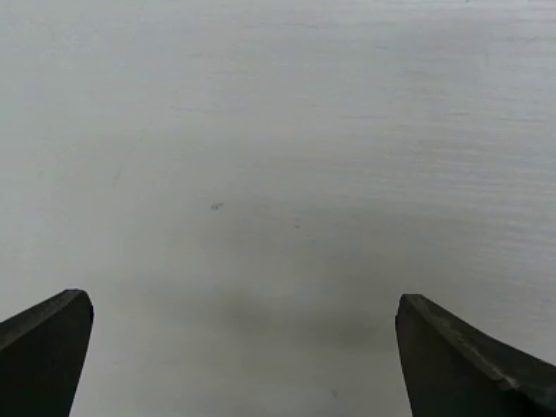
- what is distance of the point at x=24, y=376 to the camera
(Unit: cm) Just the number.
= 10.8
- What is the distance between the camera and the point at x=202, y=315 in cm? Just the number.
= 26.8
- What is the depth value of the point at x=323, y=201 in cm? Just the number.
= 23.9
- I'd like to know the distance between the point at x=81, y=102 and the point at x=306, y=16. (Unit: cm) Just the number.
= 11.1
